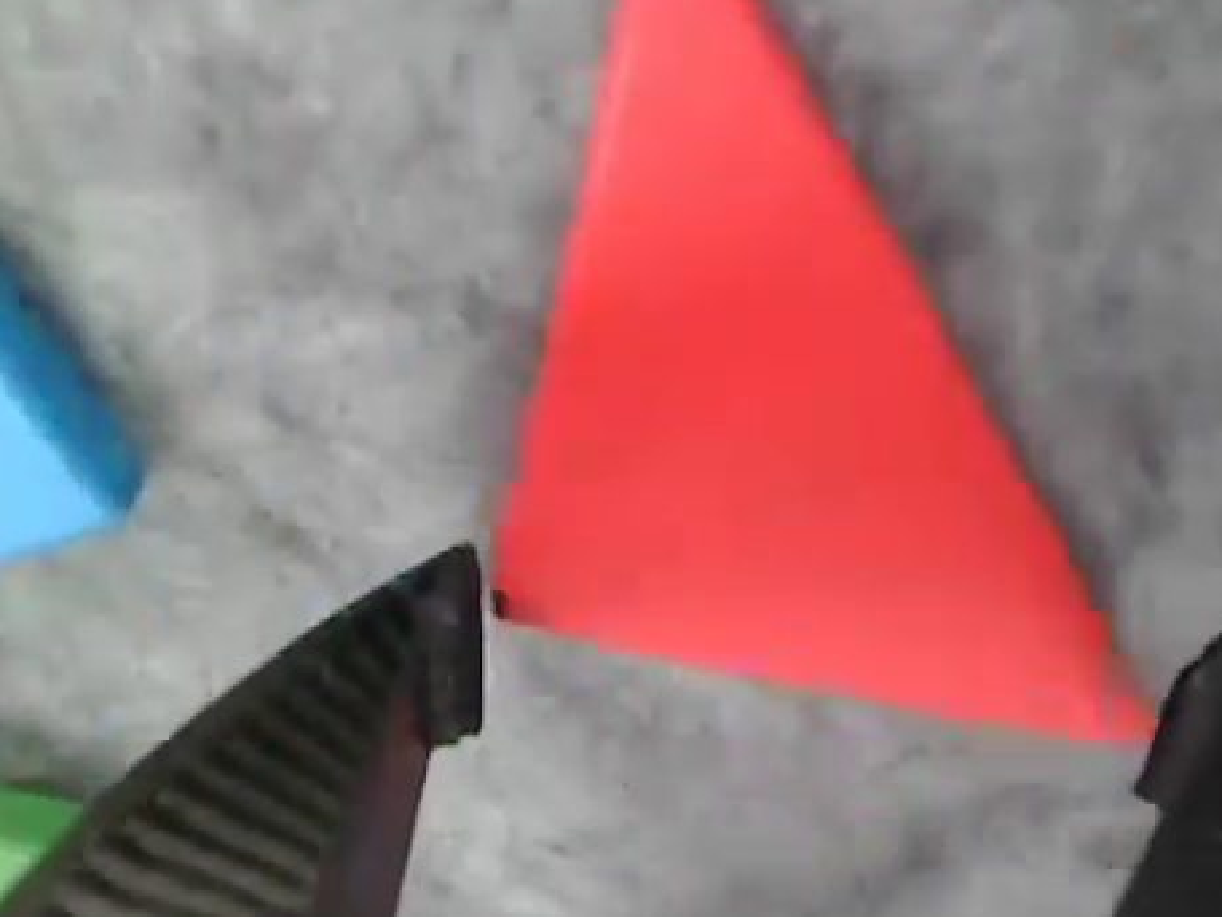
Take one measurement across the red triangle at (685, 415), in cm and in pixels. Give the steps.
Real size ≈ 4.2 cm
Edge pixels: (499, 520), (919, 284)
Size in pixels = √((919 - 499)² + (520 - 284)²) = 482 px
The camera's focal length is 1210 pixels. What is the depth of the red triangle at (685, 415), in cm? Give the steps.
Distance = focal length · real size / size in pixels = 1210 · 4.2 / 482 = 10.5 cm
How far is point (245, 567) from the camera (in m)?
0.122
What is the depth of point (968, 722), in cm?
12.6
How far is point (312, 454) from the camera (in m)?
0.115
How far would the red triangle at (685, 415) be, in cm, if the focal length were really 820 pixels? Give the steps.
Distance = focal length · real size / size in pixels = 820 · 4.2 / 482 = 7.1 cm
